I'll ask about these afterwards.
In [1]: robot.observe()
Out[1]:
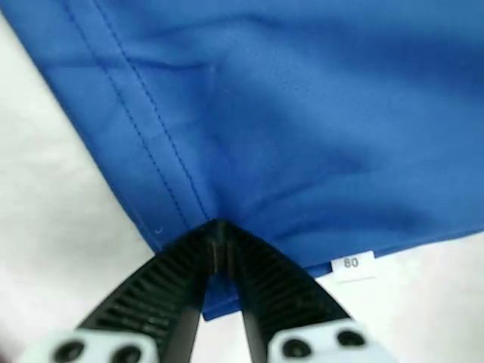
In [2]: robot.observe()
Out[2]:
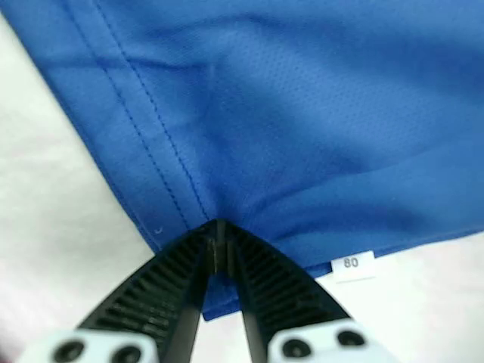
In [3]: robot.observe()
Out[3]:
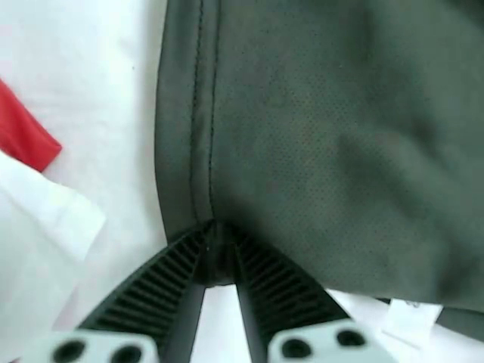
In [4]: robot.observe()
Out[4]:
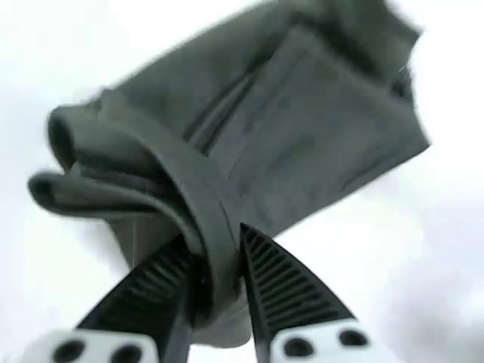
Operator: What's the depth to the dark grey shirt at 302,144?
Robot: approximately 21.1 cm
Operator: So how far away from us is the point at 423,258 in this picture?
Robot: approximately 23.2 cm
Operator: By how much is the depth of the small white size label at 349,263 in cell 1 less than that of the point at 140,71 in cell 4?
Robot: 6.9 cm
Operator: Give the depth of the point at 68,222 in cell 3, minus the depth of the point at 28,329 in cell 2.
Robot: -2.1 cm
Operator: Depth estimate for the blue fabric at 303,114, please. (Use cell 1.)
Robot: approximately 11.6 cm
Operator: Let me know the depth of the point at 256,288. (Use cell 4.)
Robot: approximately 9.5 cm
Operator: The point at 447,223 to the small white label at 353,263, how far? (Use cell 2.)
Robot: approximately 3.6 cm
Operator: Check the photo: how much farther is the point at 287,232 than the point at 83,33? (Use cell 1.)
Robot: approximately 2.6 cm
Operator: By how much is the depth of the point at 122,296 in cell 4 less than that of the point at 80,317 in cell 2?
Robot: 4.9 cm
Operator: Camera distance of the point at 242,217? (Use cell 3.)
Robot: approximately 12.0 cm
